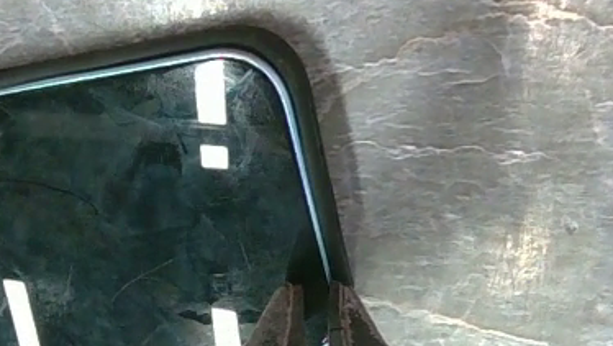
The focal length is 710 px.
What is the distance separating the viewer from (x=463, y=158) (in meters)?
0.145

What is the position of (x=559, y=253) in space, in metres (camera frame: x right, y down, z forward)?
(0.054, 0.017, 0.149)

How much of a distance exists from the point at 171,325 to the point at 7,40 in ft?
0.237

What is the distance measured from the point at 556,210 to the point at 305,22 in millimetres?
64

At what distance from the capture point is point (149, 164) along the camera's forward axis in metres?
0.151

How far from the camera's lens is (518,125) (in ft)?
0.460

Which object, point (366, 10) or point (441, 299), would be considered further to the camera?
point (441, 299)

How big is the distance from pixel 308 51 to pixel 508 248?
6.0cm

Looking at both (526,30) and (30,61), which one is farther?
(30,61)

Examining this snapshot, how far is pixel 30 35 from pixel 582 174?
118 mm

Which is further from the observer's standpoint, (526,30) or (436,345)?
(436,345)

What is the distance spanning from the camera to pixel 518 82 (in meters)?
0.137

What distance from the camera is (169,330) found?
165mm

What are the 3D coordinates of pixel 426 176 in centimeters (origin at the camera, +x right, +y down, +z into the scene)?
(2.5, 0.1, 14.8)

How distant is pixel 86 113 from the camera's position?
14.9 centimetres

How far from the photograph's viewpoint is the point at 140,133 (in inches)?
5.85

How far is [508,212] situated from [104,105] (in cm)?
8.7

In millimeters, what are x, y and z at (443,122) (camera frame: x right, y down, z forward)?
(28, -10, 143)

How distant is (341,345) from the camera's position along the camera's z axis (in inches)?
4.16

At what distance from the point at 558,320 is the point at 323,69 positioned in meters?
0.077

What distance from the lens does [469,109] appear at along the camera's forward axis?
141mm
